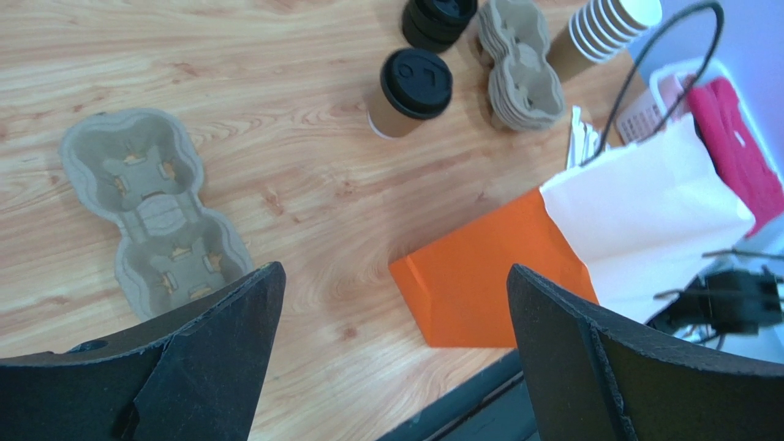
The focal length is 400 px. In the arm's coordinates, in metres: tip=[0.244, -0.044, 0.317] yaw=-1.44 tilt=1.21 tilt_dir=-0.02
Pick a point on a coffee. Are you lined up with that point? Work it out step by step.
Coffee: at (411, 88)
Going straight down, the gripper lands at: (290, 322)
Offset right in the image ≈ 0.095 m
Offset up in the image ≈ 0.247 m
Image right, in the arm's axes = (cos(yaw), sin(yaw)) = (cos(-1.44), sin(-1.44)) = (0.130, -0.991)
Image up, in the arm's axes = (-sin(yaw), cos(yaw)) = (0.991, 0.130)
Move = offset right · image right + offset up · image up = 0.095 · (0.130, -0.991) + 0.247 · (0.991, 0.130) = (0.257, -0.062) m
New position = tip + move = (0.244, -0.044) + (0.257, -0.062) = (0.501, -0.106) m
Length of the move = √(0.257² + (-0.062)²) = 0.264 m
Lined up (within 0.02 m)? 0.264 ≥ 0.02, so no
